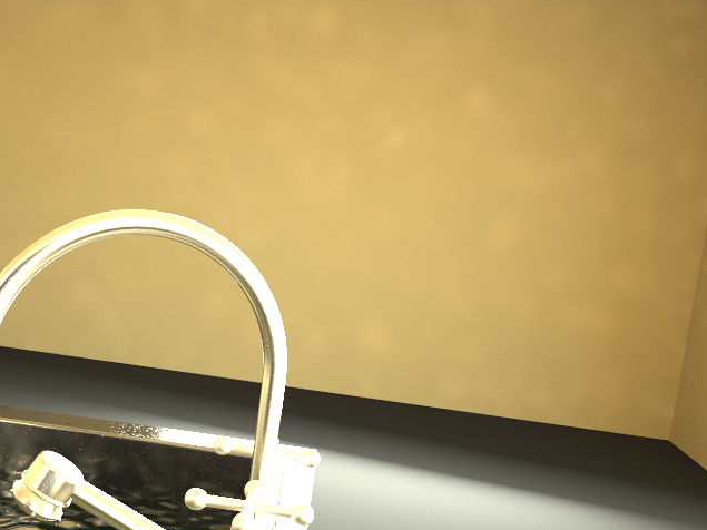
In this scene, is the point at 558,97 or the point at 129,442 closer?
the point at 129,442

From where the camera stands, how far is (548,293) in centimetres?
601

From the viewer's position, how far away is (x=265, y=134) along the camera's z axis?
5933 mm

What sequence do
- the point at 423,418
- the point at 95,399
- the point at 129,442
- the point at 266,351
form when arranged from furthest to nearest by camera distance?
the point at 423,418 → the point at 95,399 → the point at 129,442 → the point at 266,351

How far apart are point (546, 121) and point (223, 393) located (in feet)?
8.14

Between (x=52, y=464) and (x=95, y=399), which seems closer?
(x=52, y=464)

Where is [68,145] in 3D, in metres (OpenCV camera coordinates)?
(-1.73, -0.73, 5.93)

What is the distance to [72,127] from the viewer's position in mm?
5924

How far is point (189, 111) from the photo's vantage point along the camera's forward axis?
5919 mm

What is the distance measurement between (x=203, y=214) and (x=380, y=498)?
8.17ft

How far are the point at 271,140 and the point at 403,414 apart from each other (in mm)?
1807

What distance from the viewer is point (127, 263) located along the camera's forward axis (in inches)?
236

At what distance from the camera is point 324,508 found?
3852 millimetres

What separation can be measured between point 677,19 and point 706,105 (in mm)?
526

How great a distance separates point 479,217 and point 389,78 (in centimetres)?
99

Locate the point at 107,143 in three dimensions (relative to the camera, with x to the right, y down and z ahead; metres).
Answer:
(-1.49, -0.74, 5.93)

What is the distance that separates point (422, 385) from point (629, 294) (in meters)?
1.35

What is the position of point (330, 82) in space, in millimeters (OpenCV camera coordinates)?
(-141, -1082, 5912)

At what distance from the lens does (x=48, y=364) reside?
5.70 metres

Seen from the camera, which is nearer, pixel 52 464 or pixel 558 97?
pixel 52 464

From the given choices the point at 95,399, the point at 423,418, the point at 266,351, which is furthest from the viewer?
the point at 423,418

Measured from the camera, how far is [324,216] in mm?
5970

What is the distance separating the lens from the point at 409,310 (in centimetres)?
602
